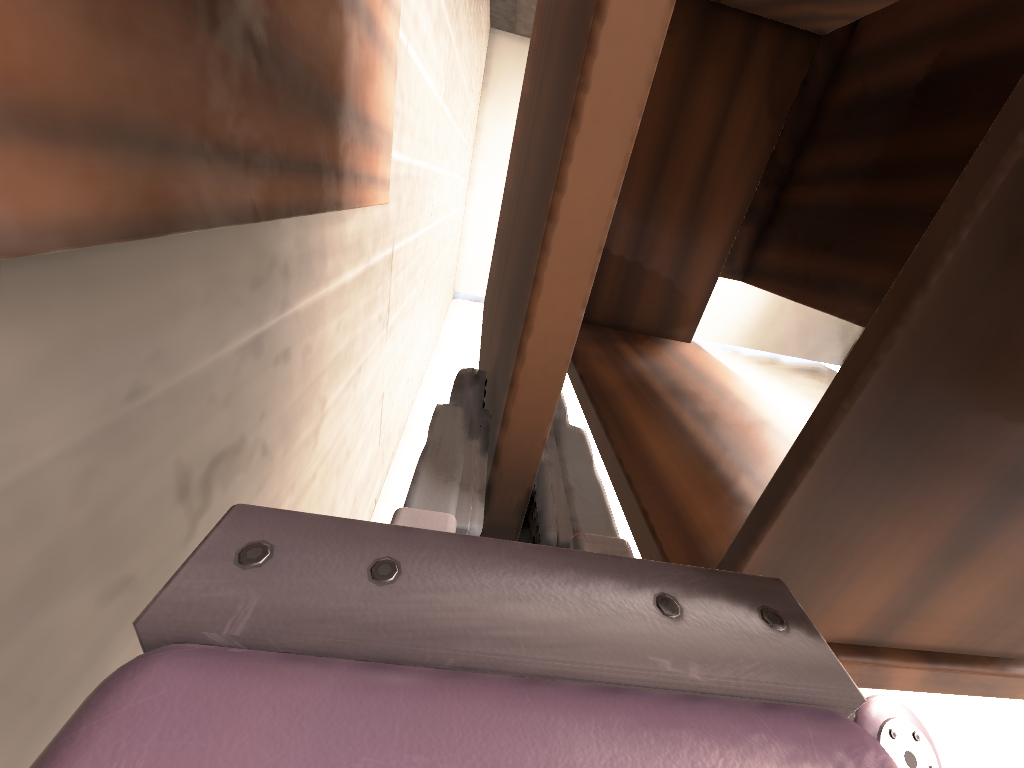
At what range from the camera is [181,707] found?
38mm

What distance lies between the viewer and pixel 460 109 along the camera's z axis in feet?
4.347

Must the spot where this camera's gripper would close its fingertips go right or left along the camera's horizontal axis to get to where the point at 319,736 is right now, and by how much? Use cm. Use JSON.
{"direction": "left", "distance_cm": 1.6}

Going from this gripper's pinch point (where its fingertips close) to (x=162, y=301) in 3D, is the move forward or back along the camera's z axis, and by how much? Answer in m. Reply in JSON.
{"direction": "forward", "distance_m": 0.040}

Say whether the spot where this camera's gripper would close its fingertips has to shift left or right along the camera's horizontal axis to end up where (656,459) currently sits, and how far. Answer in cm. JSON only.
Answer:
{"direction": "right", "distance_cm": 8.4}

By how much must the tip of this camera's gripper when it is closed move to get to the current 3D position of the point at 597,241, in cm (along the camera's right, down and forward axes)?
(1.9, -3.5, -8.0)

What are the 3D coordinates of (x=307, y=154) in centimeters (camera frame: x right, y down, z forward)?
(-12.3, -13.8, 23.7)

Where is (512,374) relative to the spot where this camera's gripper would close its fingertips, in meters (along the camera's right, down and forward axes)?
(0.003, -0.011, -0.066)

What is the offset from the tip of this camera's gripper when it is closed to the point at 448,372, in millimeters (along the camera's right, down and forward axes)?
(-262, -57, 1489)

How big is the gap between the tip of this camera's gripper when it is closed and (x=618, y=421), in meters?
0.121

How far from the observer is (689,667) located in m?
0.053

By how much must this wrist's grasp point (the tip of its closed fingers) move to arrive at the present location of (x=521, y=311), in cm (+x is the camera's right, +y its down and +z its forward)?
(0.5, -2.5, -6.5)

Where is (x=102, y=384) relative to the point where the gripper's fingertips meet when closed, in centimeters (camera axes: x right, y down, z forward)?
(-17.3, -0.8, 1.5)

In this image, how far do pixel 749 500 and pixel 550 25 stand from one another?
0.741ft

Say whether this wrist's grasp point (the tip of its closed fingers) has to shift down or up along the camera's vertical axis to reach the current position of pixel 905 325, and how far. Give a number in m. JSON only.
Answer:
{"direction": "up", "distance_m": 0.021}

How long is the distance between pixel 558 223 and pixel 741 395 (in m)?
0.332

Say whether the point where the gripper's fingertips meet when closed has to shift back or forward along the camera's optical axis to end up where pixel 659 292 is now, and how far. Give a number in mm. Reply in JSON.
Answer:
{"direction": "forward", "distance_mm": 284}

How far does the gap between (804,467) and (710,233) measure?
382mm

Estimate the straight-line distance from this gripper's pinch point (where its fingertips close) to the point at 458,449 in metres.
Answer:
0.055

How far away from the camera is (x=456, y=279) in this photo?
2608 millimetres
